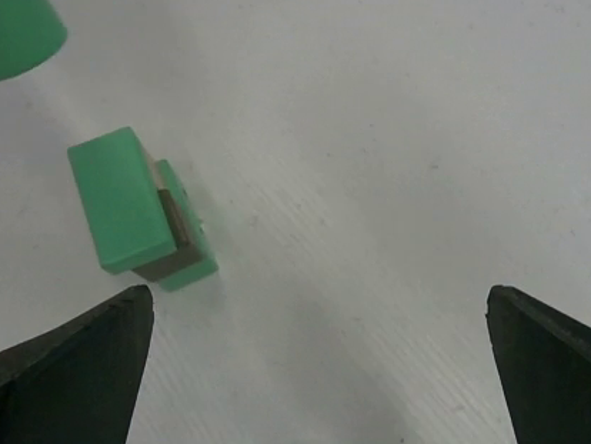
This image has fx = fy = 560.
The depth at the spot at pixel (323, 129) is 32.7 centimetres.
The 3D distance between the spot at pixel (481, 127) and the spot at pixel (263, 317) comes to 16.4 centimetres.
In this image, the depth of the spot at pixel (263, 317) is roughly 29.3 centimetres.
In camera coordinates, the spot at pixel (4, 264) has a depth of 31.5 centimetres.
Between the spot at pixel (371, 4) and the spot at pixel (204, 434), the one more in the foreground is the spot at pixel (204, 434).
The distance separating the spot at pixel (323, 129) and the spot at pixel (371, 4) is roughly 9.5 centimetres.
In this image, the depth of the spot at pixel (481, 127) is roughly 31.8 centimetres.
From the lens, the spot at pixel (301, 357) is about 28.4 centimetres away.
